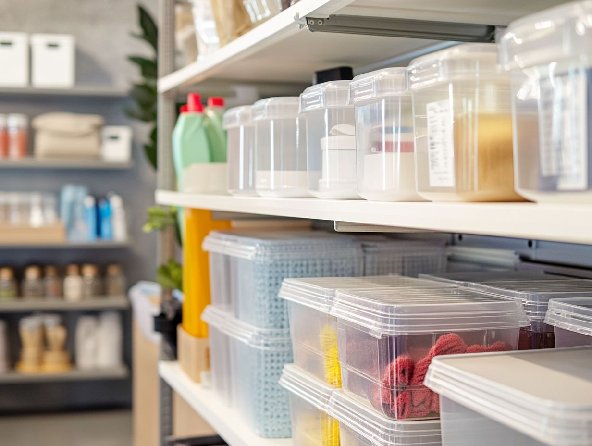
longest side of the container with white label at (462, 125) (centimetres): 18.2
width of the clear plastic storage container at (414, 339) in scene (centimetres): 18.0
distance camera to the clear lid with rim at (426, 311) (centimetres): 147.6
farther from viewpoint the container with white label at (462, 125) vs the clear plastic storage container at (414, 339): clear plastic storage container
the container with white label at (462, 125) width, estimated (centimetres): 11.3
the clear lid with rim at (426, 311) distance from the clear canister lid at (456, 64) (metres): 0.354
